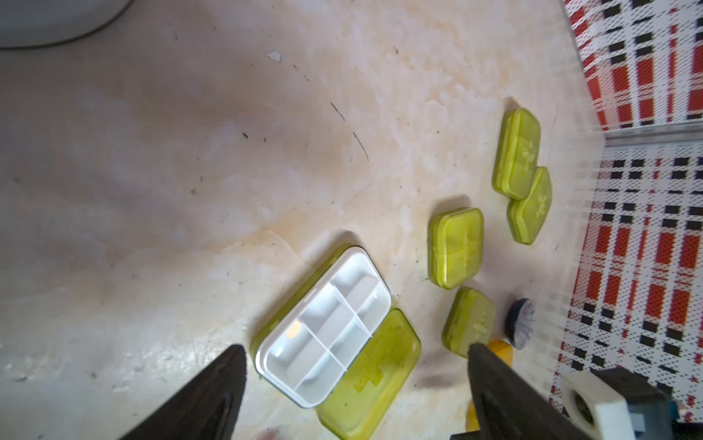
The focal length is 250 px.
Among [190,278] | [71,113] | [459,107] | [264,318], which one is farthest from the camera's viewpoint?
[459,107]

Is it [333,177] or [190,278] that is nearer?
[190,278]

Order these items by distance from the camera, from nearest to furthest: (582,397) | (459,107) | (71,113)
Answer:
(71,113) → (582,397) → (459,107)

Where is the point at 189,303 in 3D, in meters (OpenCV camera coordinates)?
(-0.088, 0.043, 0.130)

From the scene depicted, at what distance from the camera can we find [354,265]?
18.0 cm

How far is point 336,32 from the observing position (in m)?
0.161

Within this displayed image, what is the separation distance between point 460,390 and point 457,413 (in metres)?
0.032

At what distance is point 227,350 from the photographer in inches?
3.47

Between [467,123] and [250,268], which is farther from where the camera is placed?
[467,123]

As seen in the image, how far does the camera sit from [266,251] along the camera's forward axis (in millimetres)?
151

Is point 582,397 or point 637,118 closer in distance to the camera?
point 582,397

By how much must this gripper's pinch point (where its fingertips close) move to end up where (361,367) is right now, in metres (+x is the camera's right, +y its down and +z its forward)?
(0.005, 0.069, 0.114)

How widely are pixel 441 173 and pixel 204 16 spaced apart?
20.8 centimetres

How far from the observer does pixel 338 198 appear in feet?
0.581

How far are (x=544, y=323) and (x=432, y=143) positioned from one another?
483mm

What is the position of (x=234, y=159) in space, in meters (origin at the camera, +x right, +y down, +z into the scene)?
(-0.066, -0.030, 0.135)

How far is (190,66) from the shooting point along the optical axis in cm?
11.9

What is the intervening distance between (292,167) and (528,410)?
0.145 metres

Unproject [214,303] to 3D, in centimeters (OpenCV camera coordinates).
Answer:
(-7.8, 4.5, 13.7)

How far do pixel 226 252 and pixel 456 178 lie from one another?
22.4 cm

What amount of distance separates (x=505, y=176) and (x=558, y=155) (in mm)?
238

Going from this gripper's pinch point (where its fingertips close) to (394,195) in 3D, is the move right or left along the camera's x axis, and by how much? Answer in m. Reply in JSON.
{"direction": "right", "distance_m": 0.033}

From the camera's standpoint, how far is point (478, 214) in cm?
25.3

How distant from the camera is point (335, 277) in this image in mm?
175

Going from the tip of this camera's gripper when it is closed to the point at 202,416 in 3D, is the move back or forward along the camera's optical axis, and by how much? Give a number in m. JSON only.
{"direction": "back", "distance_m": 0.025}

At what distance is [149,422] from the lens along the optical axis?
6.0 cm

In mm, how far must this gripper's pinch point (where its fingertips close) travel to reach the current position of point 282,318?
75
